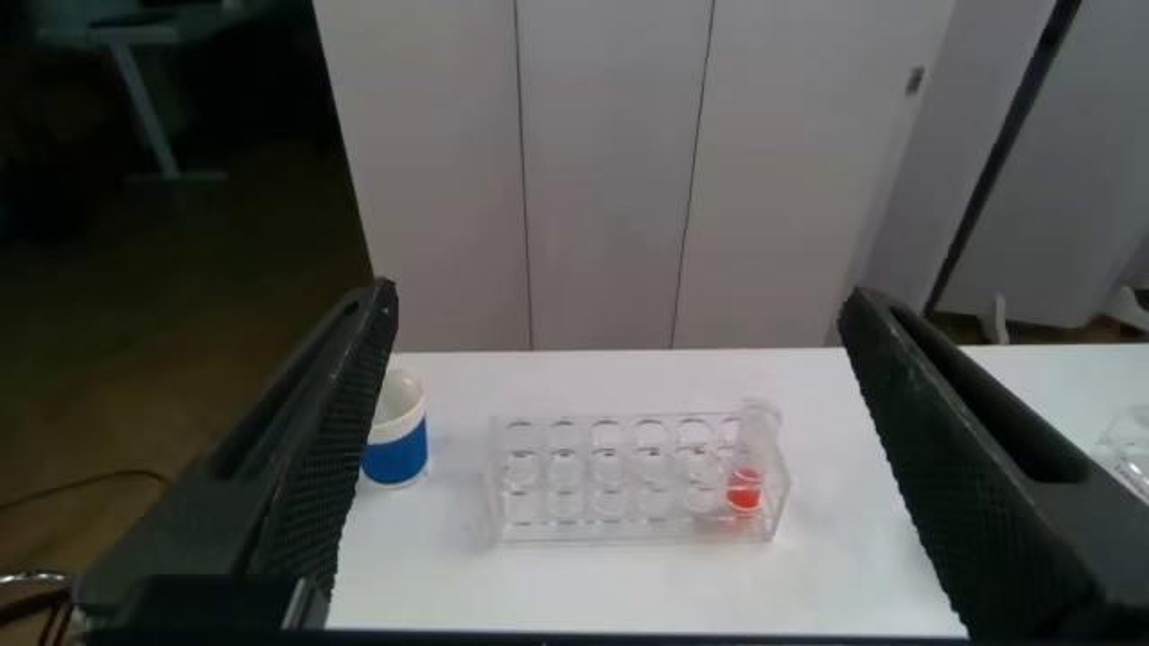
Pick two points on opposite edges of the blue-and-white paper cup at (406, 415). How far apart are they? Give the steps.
Actual size ≈ 10.1 cm
Edges: (386, 485), (417, 378)
Size in the image = √((417 - 386)² + (485 - 378)²) = 111 px
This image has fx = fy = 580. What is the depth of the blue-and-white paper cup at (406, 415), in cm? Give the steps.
Distance from the camera = focal length × actual size / size in the image = 580 × 10.1 / 111 = 52.8 cm
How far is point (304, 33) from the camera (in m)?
3.178
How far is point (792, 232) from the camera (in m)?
1.252
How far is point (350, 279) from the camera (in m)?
2.239
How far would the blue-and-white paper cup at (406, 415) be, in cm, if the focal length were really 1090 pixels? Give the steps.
Distance from the camera = focal length × actual size / size in the image = 1090 × 10.1 / 111 = 99.2 cm
